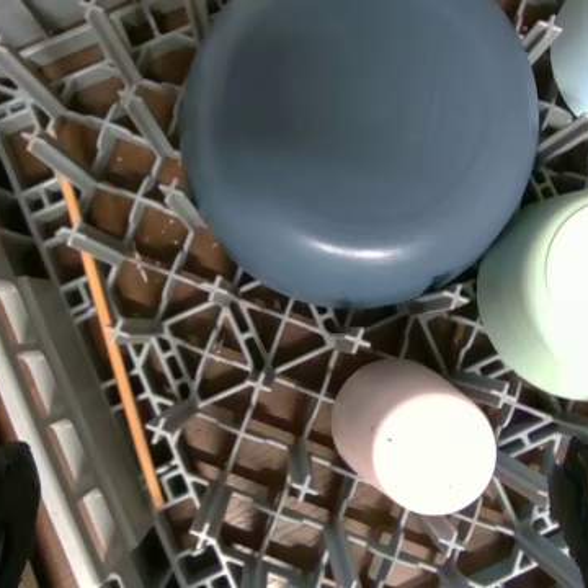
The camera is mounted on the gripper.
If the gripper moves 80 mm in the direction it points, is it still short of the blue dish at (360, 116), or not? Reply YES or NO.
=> YES.
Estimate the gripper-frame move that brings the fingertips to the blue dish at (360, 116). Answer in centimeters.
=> 3 cm right / 4 cm up / 19 cm forward.
